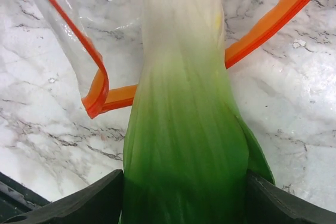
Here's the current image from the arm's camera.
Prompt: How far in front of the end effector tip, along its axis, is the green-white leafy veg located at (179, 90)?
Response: About 16 millimetres

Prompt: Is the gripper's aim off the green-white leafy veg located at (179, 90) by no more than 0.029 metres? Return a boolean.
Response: False

